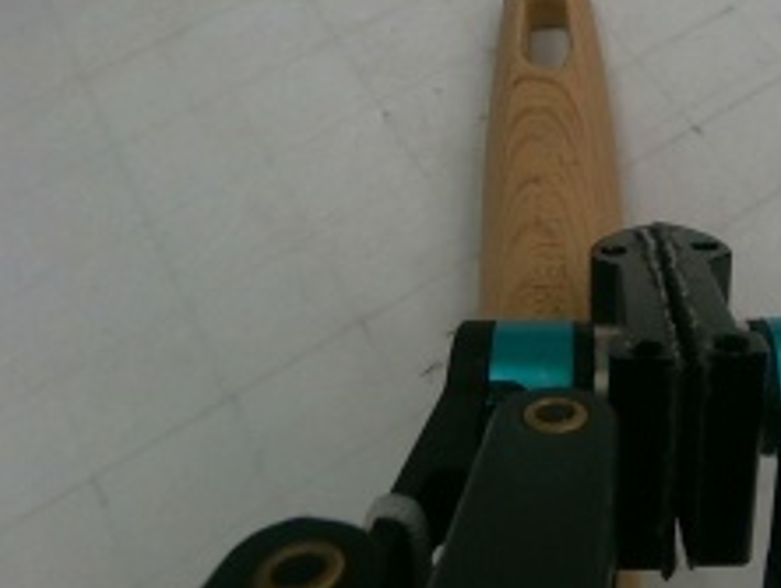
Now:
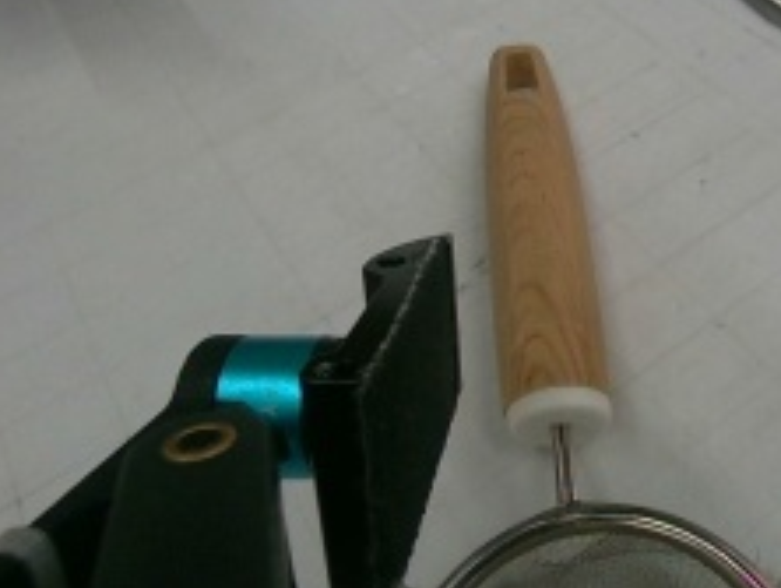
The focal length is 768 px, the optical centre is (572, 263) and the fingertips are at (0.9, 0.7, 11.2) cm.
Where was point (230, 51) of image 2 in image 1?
out of view
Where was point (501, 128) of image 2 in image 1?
[511, 123]
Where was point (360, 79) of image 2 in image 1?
out of view
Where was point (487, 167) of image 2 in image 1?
[484, 171]
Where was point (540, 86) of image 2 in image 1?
[573, 41]
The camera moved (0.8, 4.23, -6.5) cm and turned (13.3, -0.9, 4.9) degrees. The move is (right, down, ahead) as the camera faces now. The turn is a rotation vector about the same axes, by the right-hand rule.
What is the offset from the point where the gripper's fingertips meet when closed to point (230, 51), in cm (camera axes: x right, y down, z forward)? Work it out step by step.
Same point in image 1: out of view, so can't triangulate
Depth ≈ 25.4 cm
Right of the camera = (x − centre x) × depth ÷ focal length = (230 − 572) × 25.4 ÷ 768 = -11.3 cm
Down from the camera = (y − centre y) × depth ÷ focal length = (51 − 263) × 25.4 ÷ 768 = -7.0 cm
From the fingertips = (right, down, depth) − fingertips = (-11.3, -7.0, 25.4) − (0.9, 0.7, 11.2) = (-12.2, -7.7, 14.2) cm
Between the fingers? no
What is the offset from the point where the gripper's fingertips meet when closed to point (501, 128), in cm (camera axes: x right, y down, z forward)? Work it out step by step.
Same point in image 1: (511, 123)
Lens distortion: small
Without the rotation = (511, 123) rotated by (-13.3, 0.9, -4.9) degrees = (520, 308)
Shift in y = 308 − 128 = 180 px
Pixels from centre = 308 − 263 = 45 px
Depth = (focal length × move down − pixels from centre × move ahead) ÷ shift = (768 × 4.23 − 45 × (-6.5)) ÷ 180 = (3248.64 − (-292.5)) ÷ 180 = 3541.14 ÷ 180 = 19.7 cm
Right of the camera = (x − centre x) × depth ÷ focal length = (501 − 572) × 19.7 ÷ 768 = -1.8 cm
Down from the camera = (y − centre y) × depth ÷ focal length = (128 − 263) × 19.7 ÷ 768 = -3.5 cm
From the fingertips = (right, down, depth) − fingertips = (-1.8, -3.5, 19.7) − (0.9, 0.7, 11.2) = (-2.7, -4.2, 8.5) cm
Between the fingers? no
